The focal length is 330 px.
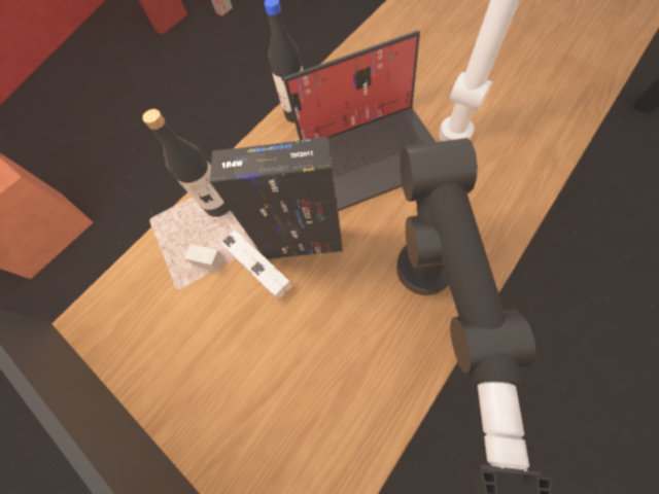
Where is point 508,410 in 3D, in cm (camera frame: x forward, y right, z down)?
(48.3, 26.1, 23.8)

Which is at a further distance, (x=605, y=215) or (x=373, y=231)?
(x=605, y=215)

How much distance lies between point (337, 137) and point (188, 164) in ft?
1.324

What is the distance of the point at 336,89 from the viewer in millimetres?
786

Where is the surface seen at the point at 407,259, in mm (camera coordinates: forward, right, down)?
(715, 168, 28)

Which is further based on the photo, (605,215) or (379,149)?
(605,215)

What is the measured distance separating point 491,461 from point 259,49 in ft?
9.324

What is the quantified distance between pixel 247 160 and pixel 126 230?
5.974ft

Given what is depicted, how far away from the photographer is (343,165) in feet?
2.815

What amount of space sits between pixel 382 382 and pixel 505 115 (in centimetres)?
76.1

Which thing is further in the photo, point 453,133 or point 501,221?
point 453,133

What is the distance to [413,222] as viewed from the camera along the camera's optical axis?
56.2 centimetres

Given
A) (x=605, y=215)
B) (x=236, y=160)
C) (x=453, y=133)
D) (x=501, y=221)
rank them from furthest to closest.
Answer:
(x=605, y=215)
(x=453, y=133)
(x=501, y=221)
(x=236, y=160)

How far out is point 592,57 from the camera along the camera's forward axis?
3.114ft

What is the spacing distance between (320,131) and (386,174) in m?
0.210

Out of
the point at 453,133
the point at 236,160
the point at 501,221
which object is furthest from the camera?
the point at 453,133

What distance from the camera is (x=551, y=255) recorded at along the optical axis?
5.490 ft

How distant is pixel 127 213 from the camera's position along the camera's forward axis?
6.616 feet

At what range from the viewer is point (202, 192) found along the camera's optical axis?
74.5cm

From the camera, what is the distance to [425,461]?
1.370 meters

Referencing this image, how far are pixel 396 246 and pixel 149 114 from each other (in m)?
0.559

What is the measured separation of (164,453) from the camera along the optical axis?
0.636 metres

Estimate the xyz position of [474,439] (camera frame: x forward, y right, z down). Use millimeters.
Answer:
(1385, 606, 809)
